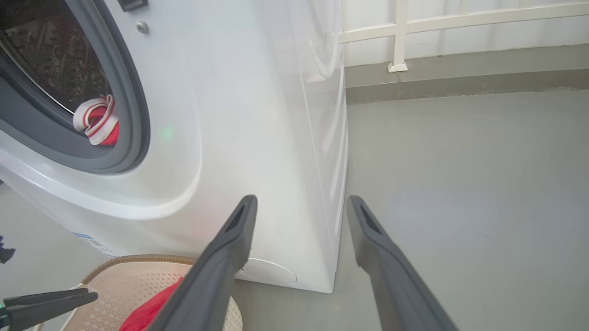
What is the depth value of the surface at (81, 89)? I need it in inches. Relative to the camera, the surface at (81, 89) sits at a depth of 15.0 in.
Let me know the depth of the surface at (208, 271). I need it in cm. From the lens, the surface at (208, 271) is about 6.3 cm away.
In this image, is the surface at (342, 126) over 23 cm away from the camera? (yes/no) Yes
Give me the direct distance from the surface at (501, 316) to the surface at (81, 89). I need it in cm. The direct distance between the surface at (501, 316) and the surface at (81, 89) works out to 76.7 cm.
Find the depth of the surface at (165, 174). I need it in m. The estimated depth of the surface at (165, 174) from the camera is 0.271 m.
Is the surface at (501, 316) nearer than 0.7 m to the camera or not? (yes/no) Yes
